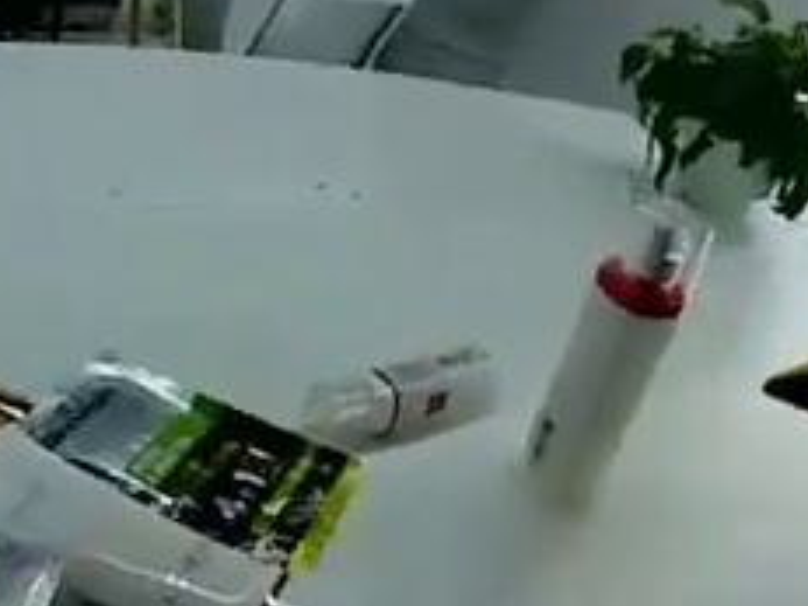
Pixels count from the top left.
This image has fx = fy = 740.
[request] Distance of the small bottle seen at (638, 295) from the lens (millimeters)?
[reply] It's roughly 331 millimeters from the lens.
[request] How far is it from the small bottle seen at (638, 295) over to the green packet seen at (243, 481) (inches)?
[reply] That's roughly 8.0 inches.
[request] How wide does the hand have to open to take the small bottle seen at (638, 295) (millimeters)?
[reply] Best guess: 43 millimeters.
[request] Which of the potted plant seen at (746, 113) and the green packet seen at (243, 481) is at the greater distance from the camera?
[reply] The potted plant, it's more distant.
